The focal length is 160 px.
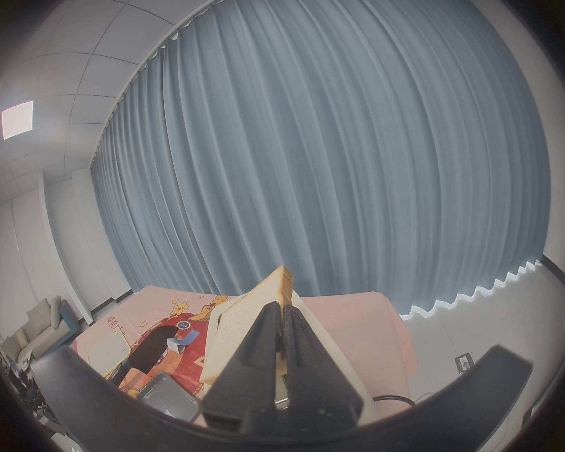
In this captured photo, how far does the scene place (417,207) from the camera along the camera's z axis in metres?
0.658

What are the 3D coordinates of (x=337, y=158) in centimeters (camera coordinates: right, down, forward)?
(27.3, -33.6, 71.2)

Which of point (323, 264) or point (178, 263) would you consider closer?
point (323, 264)

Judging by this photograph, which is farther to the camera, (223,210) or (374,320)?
(223,210)

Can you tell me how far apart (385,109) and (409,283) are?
3.299 ft

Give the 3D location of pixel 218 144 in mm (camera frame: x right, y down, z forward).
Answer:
(-392, -498, 852)

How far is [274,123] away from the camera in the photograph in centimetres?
72.2

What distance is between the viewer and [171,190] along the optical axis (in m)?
1.073

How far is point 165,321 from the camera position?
1.323ft

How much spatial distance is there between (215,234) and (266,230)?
1.336 feet

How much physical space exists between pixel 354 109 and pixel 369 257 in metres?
0.798

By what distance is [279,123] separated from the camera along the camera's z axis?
0.725 meters

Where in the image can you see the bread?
(249, 316)

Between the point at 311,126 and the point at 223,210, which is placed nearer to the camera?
the point at 311,126

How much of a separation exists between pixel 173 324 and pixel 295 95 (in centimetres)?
111.7

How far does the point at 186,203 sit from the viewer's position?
1.030 metres

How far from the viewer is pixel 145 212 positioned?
1.329 metres

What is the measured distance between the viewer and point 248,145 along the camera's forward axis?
2.644 ft
